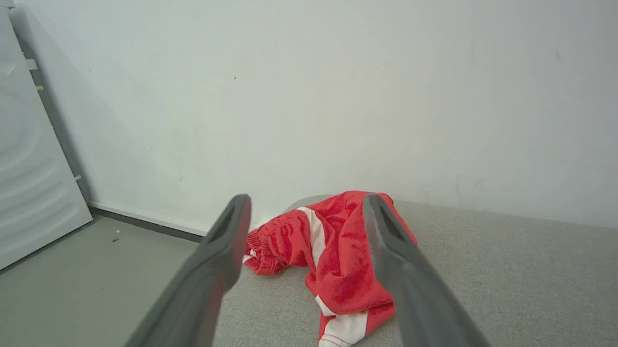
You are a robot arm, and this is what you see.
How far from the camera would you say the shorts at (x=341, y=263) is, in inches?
11.8
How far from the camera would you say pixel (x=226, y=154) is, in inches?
32.5
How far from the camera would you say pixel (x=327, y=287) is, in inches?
11.0
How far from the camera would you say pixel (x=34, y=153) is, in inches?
40.8
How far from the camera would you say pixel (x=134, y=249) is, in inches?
45.2
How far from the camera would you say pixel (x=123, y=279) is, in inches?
39.3
